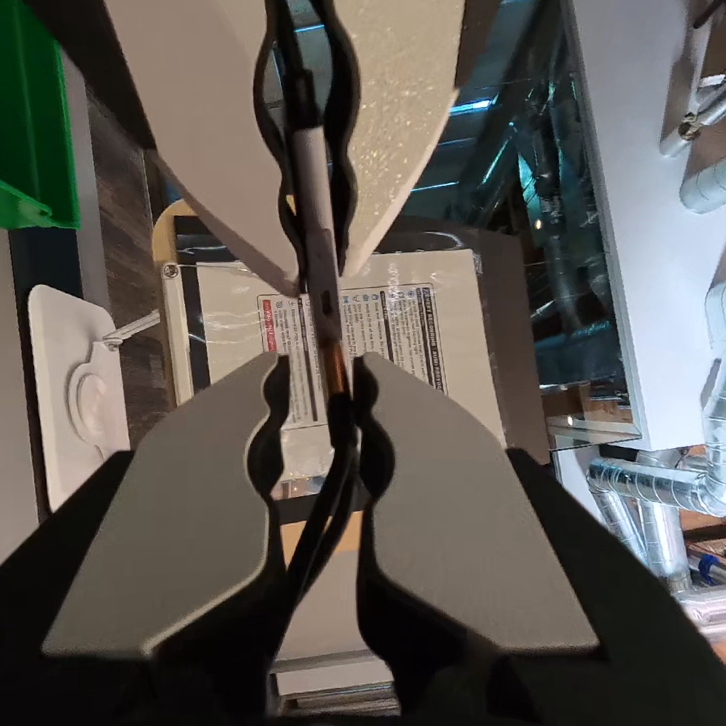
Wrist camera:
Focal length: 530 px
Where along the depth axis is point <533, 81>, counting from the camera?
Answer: The camera sees point <533, 81> at a depth of 436.7 cm.
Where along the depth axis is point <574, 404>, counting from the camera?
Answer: The camera sees point <574, 404> at a depth of 491.6 cm.
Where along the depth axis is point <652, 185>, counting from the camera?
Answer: The camera sees point <652, 185> at a depth of 289.9 cm.
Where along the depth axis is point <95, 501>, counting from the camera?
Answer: The camera sees point <95, 501> at a depth of 8.1 cm.
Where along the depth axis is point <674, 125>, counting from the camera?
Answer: The camera sees point <674, 125> at a depth of 293.0 cm.
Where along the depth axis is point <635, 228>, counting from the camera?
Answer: The camera sees point <635, 228> at a depth of 287.9 cm.
